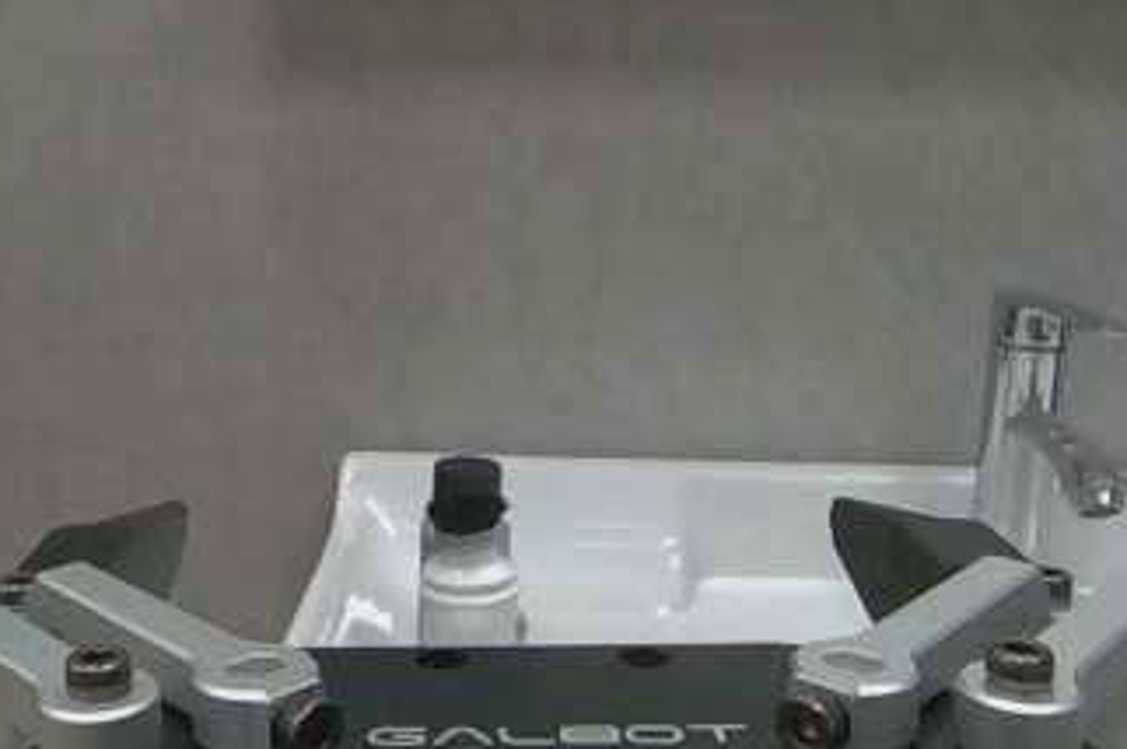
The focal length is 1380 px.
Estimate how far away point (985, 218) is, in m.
0.839
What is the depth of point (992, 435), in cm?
77.1
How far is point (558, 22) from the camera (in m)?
0.840
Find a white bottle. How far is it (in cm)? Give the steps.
Position in the image: (470, 579)
Endpoints: (421, 551), (509, 551)
Size in pixels = 509 - 421 = 88 px
True size ≈ 3.4 cm
Distance = focal length * true size / size in pixels = 1380 * 3.4 / 88 = 53.3 cm
